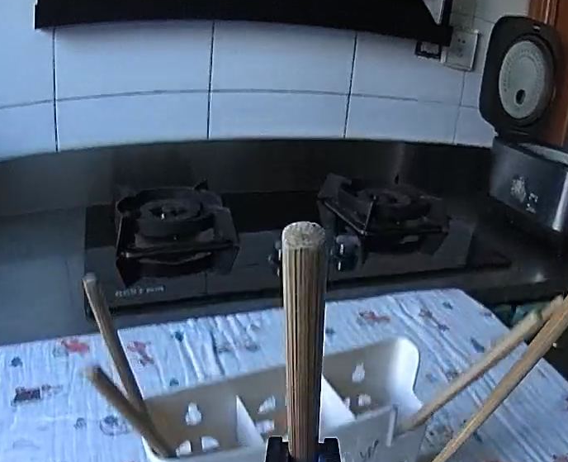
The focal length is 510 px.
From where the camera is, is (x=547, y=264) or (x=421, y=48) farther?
(x=421, y=48)

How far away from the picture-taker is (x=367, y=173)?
124.4 centimetres

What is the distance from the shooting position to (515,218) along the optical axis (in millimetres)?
1070

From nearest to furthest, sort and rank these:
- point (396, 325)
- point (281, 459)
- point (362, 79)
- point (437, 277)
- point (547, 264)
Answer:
point (281, 459)
point (396, 325)
point (437, 277)
point (547, 264)
point (362, 79)

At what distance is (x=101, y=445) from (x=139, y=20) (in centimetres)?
78.9

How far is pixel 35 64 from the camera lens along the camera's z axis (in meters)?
0.919

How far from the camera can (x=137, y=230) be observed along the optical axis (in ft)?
2.733

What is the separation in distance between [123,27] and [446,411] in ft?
3.006

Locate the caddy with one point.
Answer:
(215,443)

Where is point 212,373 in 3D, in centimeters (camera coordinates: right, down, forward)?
(-7.8, 15.1, 52.8)

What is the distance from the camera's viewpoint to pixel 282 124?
1.158 meters

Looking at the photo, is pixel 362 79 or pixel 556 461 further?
pixel 362 79

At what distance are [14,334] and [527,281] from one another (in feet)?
2.753

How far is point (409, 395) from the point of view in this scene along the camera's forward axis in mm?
349

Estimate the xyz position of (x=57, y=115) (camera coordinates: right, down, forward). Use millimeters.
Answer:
(-469, -257, 977)

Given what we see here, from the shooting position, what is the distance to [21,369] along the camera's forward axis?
0.506m

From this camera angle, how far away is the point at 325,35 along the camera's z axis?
1102mm

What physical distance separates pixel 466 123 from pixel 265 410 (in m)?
1.189
